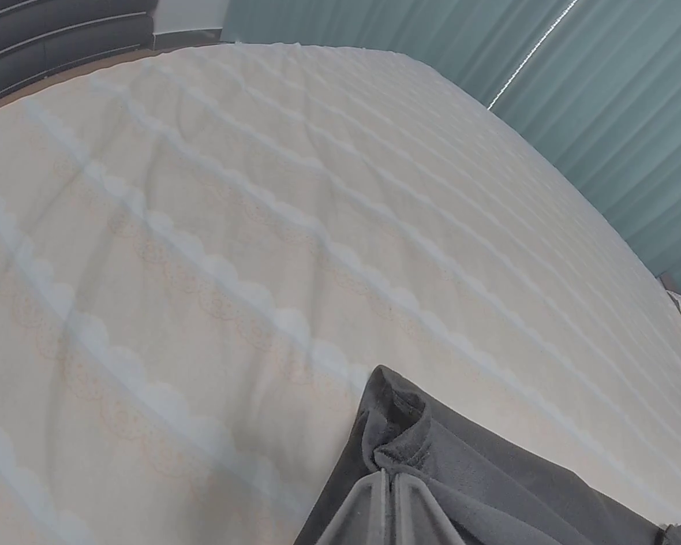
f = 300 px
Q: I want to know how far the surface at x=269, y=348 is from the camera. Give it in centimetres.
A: 16.7 centimetres from the camera.
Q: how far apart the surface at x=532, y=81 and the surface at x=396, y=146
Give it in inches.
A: ~48.6 inches
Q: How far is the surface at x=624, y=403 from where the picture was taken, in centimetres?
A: Maybe 26.0 centimetres.
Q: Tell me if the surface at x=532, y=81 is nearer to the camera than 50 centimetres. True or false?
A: False
